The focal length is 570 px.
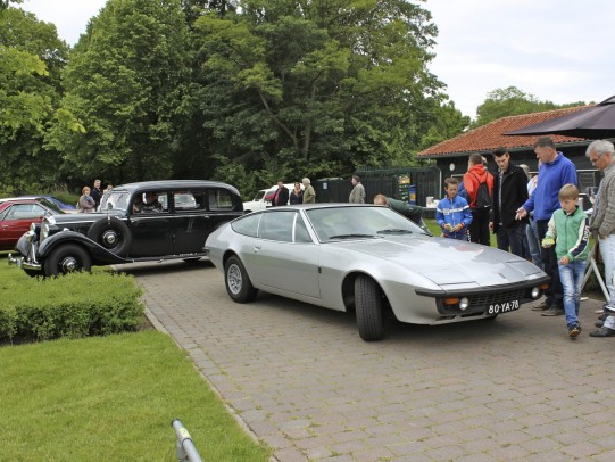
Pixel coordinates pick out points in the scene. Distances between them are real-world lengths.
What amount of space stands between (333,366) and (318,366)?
14cm

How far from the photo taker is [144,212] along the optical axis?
38.5 feet

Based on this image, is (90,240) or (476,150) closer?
(90,240)

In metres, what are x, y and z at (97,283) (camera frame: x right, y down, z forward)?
(-2.76, 0.69, 7.43)

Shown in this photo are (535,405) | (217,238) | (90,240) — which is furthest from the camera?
(90,240)

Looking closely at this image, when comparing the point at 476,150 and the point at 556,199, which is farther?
the point at 476,150

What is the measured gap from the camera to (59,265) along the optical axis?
416 inches

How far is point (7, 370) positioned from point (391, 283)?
3.70 metres

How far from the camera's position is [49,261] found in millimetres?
10484

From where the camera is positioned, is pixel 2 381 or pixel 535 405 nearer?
pixel 535 405

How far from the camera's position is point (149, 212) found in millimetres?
11773

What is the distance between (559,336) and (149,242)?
27.2 feet

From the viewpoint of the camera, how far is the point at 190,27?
124ft

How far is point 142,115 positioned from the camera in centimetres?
3339

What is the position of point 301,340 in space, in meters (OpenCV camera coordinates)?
(-0.06, 1.21, 6.23)

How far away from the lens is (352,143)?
31.8 meters

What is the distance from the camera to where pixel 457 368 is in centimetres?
507

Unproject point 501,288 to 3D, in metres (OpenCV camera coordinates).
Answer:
(1.87, 0.55, 5.46)

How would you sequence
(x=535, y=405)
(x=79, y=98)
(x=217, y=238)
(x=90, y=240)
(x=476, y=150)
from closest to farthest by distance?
(x=535, y=405), (x=217, y=238), (x=90, y=240), (x=476, y=150), (x=79, y=98)

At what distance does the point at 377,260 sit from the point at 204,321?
2.67 metres

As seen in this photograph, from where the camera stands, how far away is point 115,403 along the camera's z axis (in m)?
4.32

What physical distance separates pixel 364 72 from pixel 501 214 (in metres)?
24.2

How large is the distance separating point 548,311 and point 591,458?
12.7 feet
